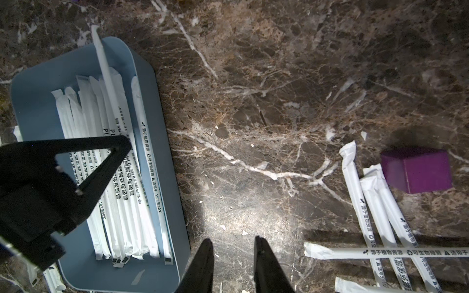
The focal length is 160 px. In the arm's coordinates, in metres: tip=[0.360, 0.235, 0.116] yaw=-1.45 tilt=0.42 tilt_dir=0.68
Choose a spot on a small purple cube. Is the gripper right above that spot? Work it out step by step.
Small purple cube: pixel (416, 167)
Going straight down, the gripper lands at: (253, 186)
Gap right in the picture ~ 0.134 m
Gap up in the picture ~ 0.035 m
Picture right, in the arm's axes = (cos(yaw), sin(yaw)) = (cos(-1.45), sin(-1.45)) = (0.121, -0.993)
Picture up, in the arm's axes = (-sin(yaw), cos(yaw)) = (0.993, 0.121)
Move = gap right * picture right + gap up * picture up = 0.134 * (0.121, -0.993) + 0.035 * (0.993, 0.121) = (0.051, -0.129) m
Target = tip + move = (0.360, 0.235) + (0.051, -0.129) = (0.411, 0.106) m
Distance to move = sqrt(0.051**2 + (-0.129)**2) = 0.139 m
Lined up (within 0.02 m)? 0.139 >= 0.02, so no
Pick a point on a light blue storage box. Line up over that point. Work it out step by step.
Light blue storage box: pixel (90, 275)
Going straight down, the gripper lands at: (253, 186)
Gap right in the picture ~ -0.230 m
Gap up in the picture ~ -0.135 m
Picture right, in the arm's axes = (cos(yaw), sin(yaw)) = (cos(-1.45), sin(-1.45)) = (0.121, -0.993)
Picture up, in the arm's axes = (-sin(yaw), cos(yaw)) = (0.993, 0.121)
Move = gap right * picture right + gap up * picture up = -0.230 * (0.121, -0.993) + (-0.135) * (0.993, 0.121) = (-0.162, 0.212) m
Target = tip + move = (0.360, 0.235) + (-0.162, 0.212) = (0.198, 0.447) m
Distance to move = sqrt((-0.162)**2 + 0.212**2) = 0.267 m
Lined up to begin with (within 0.02 m)? 0.267 >= 0.02, so no
